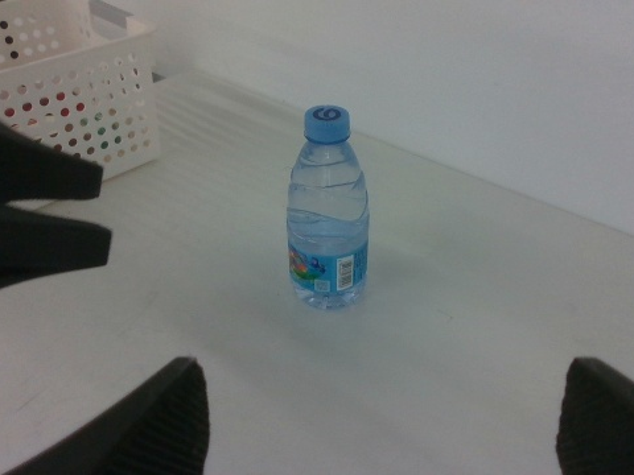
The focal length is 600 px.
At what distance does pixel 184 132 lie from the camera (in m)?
0.746

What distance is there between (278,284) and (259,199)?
134 millimetres

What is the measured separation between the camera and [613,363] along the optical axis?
44.7 centimetres

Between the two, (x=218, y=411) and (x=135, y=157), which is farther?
(x=135, y=157)

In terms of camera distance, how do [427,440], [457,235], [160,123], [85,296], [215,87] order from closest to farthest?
[427,440] < [85,296] < [457,235] < [160,123] < [215,87]

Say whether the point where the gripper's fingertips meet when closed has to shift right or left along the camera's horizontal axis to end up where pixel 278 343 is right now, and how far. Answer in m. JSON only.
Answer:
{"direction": "left", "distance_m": 0.045}

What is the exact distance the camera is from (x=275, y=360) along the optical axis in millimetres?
458

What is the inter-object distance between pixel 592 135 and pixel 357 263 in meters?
0.271

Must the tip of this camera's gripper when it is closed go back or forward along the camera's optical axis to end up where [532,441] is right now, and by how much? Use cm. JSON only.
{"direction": "forward", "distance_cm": 27.8}

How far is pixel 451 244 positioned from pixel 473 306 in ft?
0.276

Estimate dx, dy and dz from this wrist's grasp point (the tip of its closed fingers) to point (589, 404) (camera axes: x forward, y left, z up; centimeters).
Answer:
(-1.6, -3.3, 0.2)

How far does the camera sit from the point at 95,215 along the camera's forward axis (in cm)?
61.0

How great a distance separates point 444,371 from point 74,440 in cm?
38.9

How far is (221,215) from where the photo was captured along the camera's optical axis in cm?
60.7

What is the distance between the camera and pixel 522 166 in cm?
62.0

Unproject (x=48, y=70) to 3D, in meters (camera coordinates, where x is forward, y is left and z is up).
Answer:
(0.548, 0.237, 0.148)

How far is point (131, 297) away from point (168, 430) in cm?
43.7

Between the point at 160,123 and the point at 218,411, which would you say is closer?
the point at 218,411

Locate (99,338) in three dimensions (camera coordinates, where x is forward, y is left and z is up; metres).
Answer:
(0.479, 0.168, -0.079)

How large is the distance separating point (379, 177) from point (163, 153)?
0.829ft

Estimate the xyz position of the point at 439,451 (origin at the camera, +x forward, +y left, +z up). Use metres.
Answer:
(0.392, -0.081, -0.142)

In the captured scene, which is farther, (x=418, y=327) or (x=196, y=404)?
(x=418, y=327)

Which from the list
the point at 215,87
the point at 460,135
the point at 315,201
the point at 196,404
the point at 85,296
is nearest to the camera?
the point at 196,404

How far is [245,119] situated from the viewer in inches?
30.49

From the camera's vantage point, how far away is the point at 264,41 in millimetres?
789

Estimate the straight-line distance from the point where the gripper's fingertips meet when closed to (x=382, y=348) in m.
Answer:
0.354

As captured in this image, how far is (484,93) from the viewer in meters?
0.607
